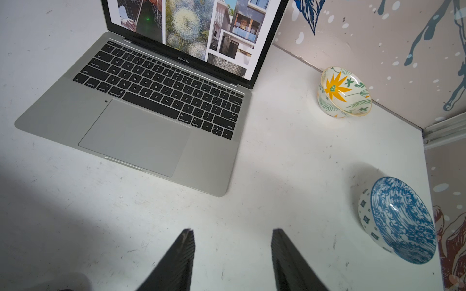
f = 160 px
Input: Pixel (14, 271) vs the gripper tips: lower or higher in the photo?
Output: Pixel (14, 271) is lower in the photo.
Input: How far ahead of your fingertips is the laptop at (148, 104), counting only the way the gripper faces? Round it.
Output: I'd say 9 in.
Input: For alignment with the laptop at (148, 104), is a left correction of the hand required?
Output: Yes
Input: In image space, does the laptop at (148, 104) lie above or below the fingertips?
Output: The laptop at (148, 104) appears above the fingertips in the photo.
